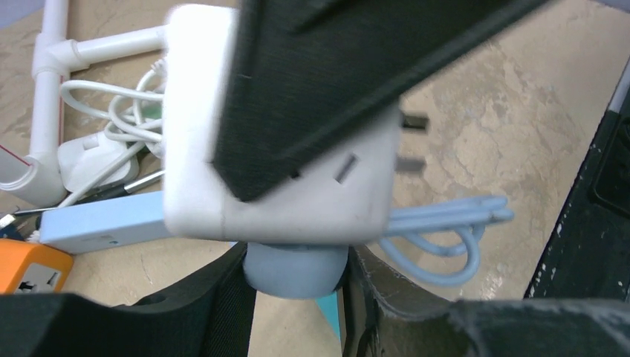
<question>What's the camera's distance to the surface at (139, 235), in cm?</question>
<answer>Depth: 27.2 cm.</answer>
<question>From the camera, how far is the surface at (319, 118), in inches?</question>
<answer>Roughly 2.6 in from the viewpoint.</answer>
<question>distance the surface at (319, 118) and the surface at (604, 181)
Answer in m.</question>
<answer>Somewhere around 0.364 m.</answer>
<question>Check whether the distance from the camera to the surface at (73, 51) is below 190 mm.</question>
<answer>No</answer>
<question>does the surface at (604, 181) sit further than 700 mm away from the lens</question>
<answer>No</answer>
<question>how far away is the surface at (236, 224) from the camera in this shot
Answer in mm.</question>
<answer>I'd estimate 76 mm.</answer>
